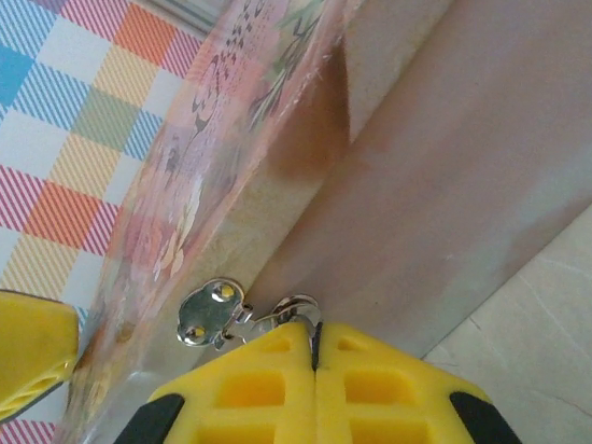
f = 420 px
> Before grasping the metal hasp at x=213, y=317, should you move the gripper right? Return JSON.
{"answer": false}
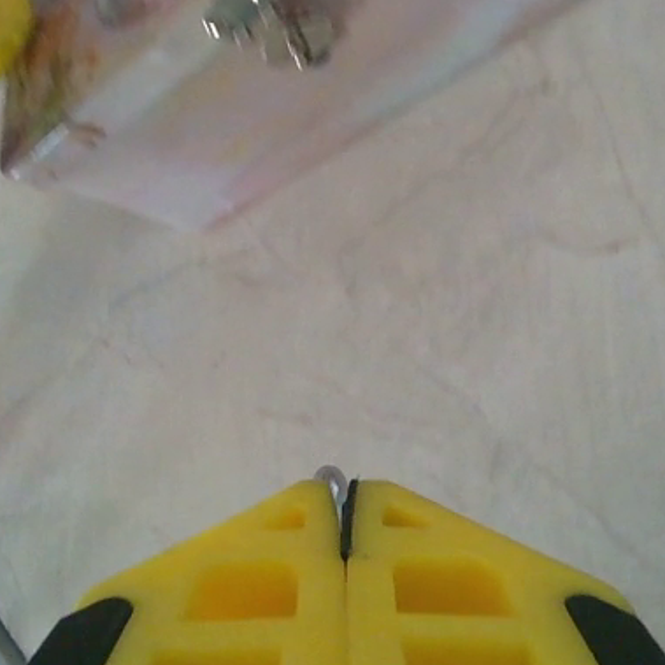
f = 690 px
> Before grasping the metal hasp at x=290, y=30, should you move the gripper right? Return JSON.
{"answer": false}
